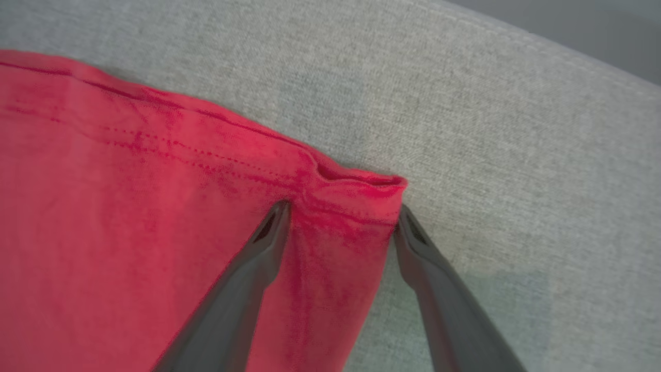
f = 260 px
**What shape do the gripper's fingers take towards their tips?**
Tapered, narrowing towards the tips

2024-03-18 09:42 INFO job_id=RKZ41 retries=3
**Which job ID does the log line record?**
RKZ41

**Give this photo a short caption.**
Gripper at the corner of a red cloth

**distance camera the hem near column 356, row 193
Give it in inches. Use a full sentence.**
The camera is separated from the hem near column 356, row 193 by 4.0 inches.

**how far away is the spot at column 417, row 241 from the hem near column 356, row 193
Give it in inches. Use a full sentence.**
Taking depth into account, the hem near column 356, row 193 and the spot at column 417, row 241 are 1.2 inches apart.

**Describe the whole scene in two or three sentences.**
A piece of red fabric with a stitched edge lies on a grey, woven-looking surface. Two dark gripper fingers reach in from the bottom, on either side of the fabric's corner. A smoother, darker grey area shows in the top right.

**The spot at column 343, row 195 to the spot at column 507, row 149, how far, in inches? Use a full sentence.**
Between the spot at column 343, row 195 and the spot at column 507, row 149, the distance is 2.9 inches.

